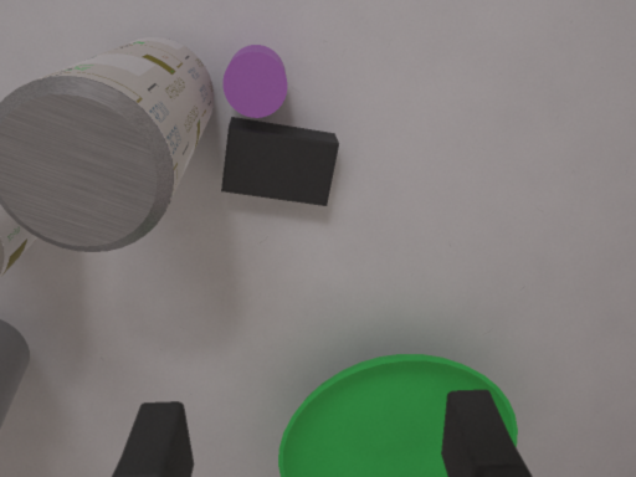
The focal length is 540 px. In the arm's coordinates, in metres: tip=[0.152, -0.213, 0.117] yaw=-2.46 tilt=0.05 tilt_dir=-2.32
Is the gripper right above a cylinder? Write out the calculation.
Cylinder: pixel (255, 81)
Spot straight below the gripper: (289, 169)
Offset right in the image ≈ -0.013 m
Offset up in the image ≈ 0.046 m
Image right, in the arm's axes = (cos(yaw), sin(yaw)) = (cos(-2.46), sin(-2.46)) = (-0.777, -0.630)
Image up, in the arm's axes = (-sin(yaw), cos(yaw)) = (0.630, -0.777)
Move = offset right · image right + offset up · image up = -0.013 · (-0.777, -0.630) + 0.046 · (0.630, -0.777) = (0.039, -0.028) m
New position = tip + move = (0.152, -0.213) + (0.039, -0.028) = (0.191, -0.241) m
Distance to move = √(0.039² + (-0.028)²) = 0.048 m
Lined up (within 0.02 m)? 0.048 ≥ 0.02, so no
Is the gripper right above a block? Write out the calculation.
Block: pixel (278, 162)
Spot straight below the gripper: (289, 169)
Offset right in the image ≈ -0.005 m
Offset up in the image ≈ 0.004 m
Image right, in the arm's axes = (cos(yaw), sin(yaw)) = (cos(-2.46), sin(-2.46)) = (-0.777, -0.630)
Image up, in the arm's axes = (-sin(yaw), cos(yaw)) = (0.630, -0.777)
Move = offset right · image right + offset up · image up = -0.005 · (-0.777, -0.630) + 0.004 · (0.630, -0.777) = (0.006, 0.000) m
New position = tip + move = (0.152, -0.213) + (0.006, 0.000) = (0.158, -0.213) m
Distance to move = √(0.006² + 0.000²) = 0.006 m
Lined up (within 0.02 m)? 0.006 < 0.02, so yes
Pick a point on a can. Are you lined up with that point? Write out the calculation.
Can: pixel (102, 144)
Spot straight below the gripper: (289, 169)
Offset right in the image ≈ -0.053 m
Offset up in the image ≈ 0.046 m
Image right, in the arm's axes = (cos(yaw), sin(yaw)) = (cos(-2.46), sin(-2.46)) = (-0.777, -0.630)
Image up, in the arm's axes = (-sin(yaw), cos(yaw)) = (0.630, -0.777)
Move = offset right · image right + offset up · image up = -0.053 · (-0.777, -0.630) + 0.046 · (0.630, -0.777) = (0.070, -0.002) m
New position = tip + move = (0.152, -0.213) + (0.070, -0.002) = (0.222, -0.215) m
Distance to move = √(0.070² + (-0.002)²) = 0.070 m
Lined up (within 0.02 m)? 0.070 ≥ 0.02, so no
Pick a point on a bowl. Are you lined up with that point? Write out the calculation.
Bowl: pixel (380, 419)
Spot straight below the gripper: (289, 169)
Offset right in the image ≈ 0.054 m
Offset up in the image ≈ -0.189 m
Image right, in the arm's axes = (cos(yaw), sin(yaw)) = (cos(-2.46), sin(-2.46)) = (-0.777, -0.630)
Image up, in the arm's axes = (-sin(yaw), cos(yaw)) = (0.630, -0.777)
Move = offset right · image right + offset up · image up = 0.054 · (-0.777, -0.630) + (-0.189) · (0.630, -0.777) = (-0.161, 0.113) m
New position = tip + move = (0.152, -0.213) + (-0.161, 0.113) = (-0.009, -0.100) m
Distance to move = √((-0.161)² + 0.113²) = 0.197 m
Lined up (within 0.02 m)? 0.197 ≥ 0.02, so no
